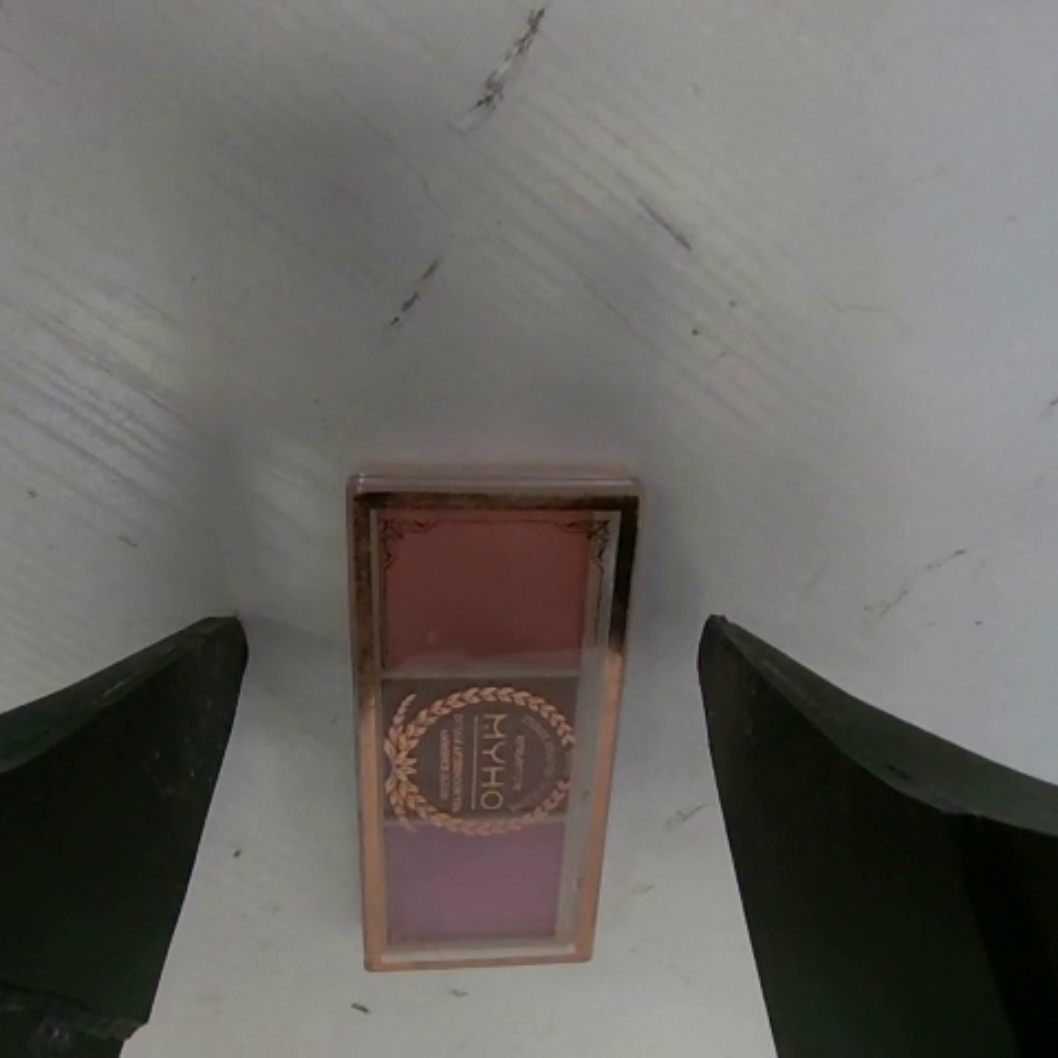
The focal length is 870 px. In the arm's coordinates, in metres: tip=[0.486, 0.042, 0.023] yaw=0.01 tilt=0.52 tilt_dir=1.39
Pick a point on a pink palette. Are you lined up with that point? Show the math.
Pink palette: pixel (492, 578)
Going straight down, the gripper lands at: (468, 638)
Gap right in the image ≈ 0.004 m
Gap up in the image ≈ 0.013 m
Image right, in the arm's axes = (cos(yaw), sin(yaw)) = (cos(0.01), sin(0.01)) = (1.000, 0.010)
Image up, in the arm's axes = (-sin(yaw), cos(yaw)) = (-0.010, 1.000)
Move = gap right * image right + gap up * image up = 0.004 * (1.000, 0.010) + 0.013 * (-0.010, 1.000) = (0.004, 0.013) m
New position = tip + move = (0.486, 0.042) + (0.004, 0.013) = (0.490, 0.055) m
Distance to move = sqrt(0.004^2 + 0.013^2) = 0.014 m
Lined up (within 0.02 m)? 0.014 < 0.02, so yes
